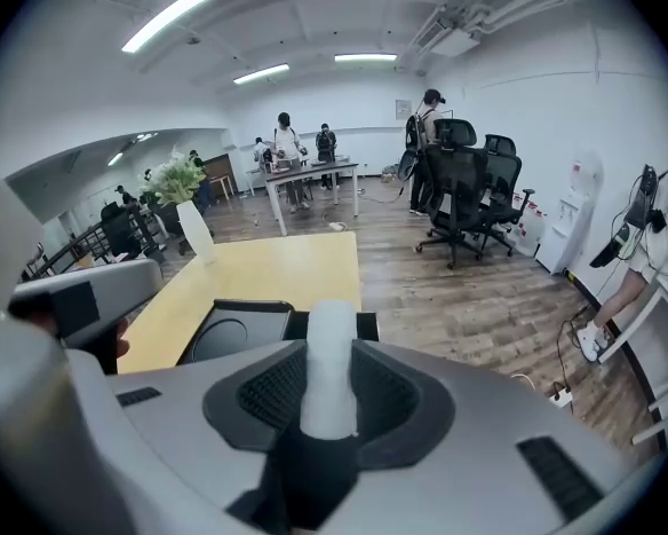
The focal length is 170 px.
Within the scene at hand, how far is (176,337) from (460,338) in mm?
866

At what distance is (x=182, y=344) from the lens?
6.84 inches

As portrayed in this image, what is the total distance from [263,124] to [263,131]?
0.428ft

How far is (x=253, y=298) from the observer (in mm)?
232

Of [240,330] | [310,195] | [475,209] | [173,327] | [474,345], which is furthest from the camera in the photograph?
[310,195]

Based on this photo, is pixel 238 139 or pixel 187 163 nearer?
pixel 187 163

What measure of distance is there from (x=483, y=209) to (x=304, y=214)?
5.208 feet

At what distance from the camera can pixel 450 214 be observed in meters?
0.781

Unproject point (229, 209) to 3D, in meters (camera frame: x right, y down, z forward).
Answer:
(-1.734, -0.963, 2.525)

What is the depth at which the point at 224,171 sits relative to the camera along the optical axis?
299.2cm

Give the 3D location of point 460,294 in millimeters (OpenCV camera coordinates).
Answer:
(639, 141, 766)

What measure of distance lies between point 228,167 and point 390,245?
3704 millimetres

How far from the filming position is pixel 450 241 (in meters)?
0.982

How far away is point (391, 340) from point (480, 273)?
0.717 meters

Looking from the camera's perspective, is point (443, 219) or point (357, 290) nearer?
point (357, 290)

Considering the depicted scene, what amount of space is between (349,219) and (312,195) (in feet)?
3.735

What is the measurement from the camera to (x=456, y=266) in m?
0.928

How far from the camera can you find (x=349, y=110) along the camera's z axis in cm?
240.3

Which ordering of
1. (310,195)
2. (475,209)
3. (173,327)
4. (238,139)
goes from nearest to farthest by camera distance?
(173,327) → (475,209) → (310,195) → (238,139)

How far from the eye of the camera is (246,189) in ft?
10.994

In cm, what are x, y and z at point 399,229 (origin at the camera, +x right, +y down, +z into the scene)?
(53.9, -30.7, 135.6)

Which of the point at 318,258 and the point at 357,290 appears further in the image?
the point at 318,258

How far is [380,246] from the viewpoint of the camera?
3.874 ft
